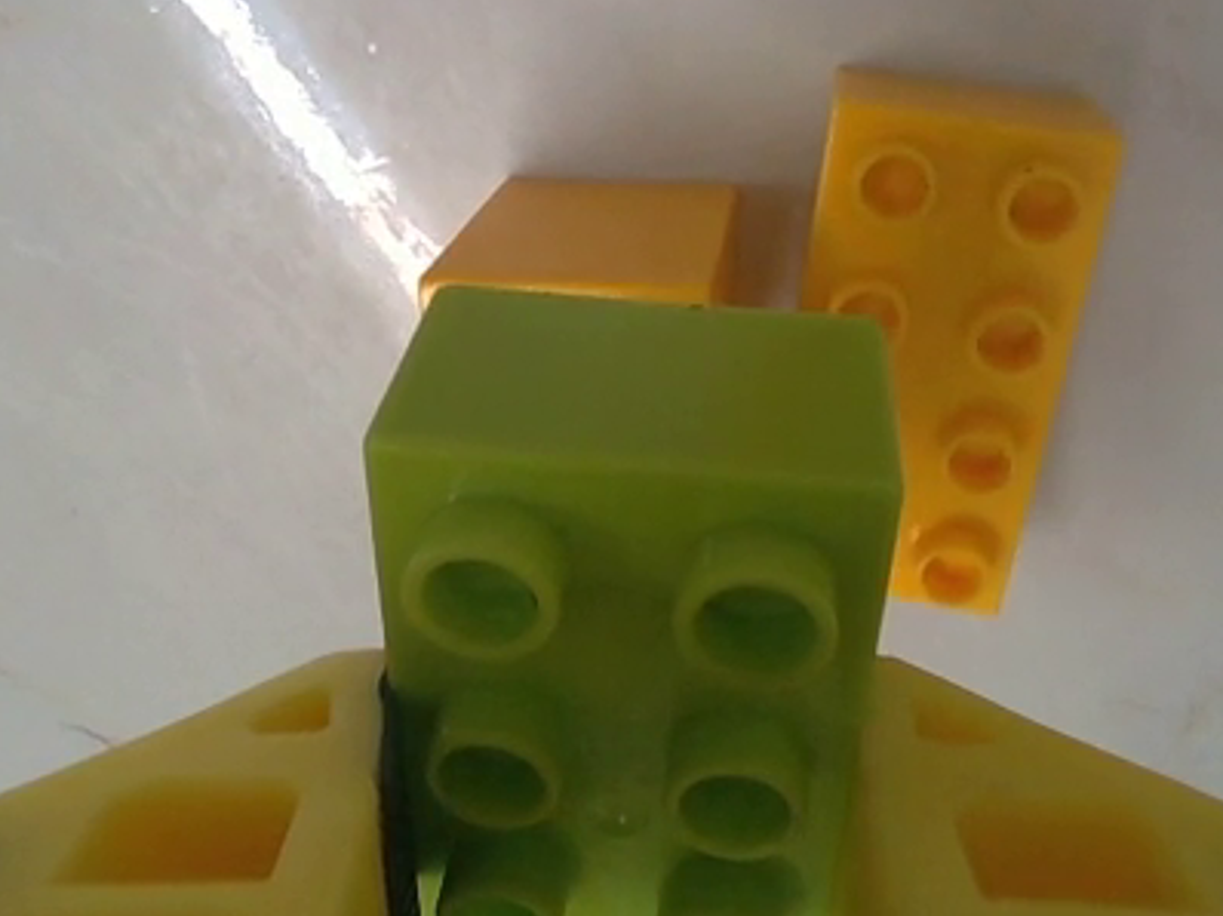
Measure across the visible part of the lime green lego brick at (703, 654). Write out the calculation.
Physical size ~ 3.2 cm
Endpoints: (388, 654), (874, 654)
Apparent size = 874 - 388 = 486 px
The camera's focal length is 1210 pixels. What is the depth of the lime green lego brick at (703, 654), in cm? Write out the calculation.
Distance from the camera = focal length * physical size / apparent size = 1210 * 3.2 / 486 = 8.0 cm
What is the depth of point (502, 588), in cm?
7.7
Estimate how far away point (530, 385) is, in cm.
8.1
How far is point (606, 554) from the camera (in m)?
0.07
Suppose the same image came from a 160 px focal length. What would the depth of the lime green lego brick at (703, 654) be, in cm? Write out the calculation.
Distance from the camera = focal length * physical size / apparent size = 160 * 3.2 / 486 = 1.1 cm
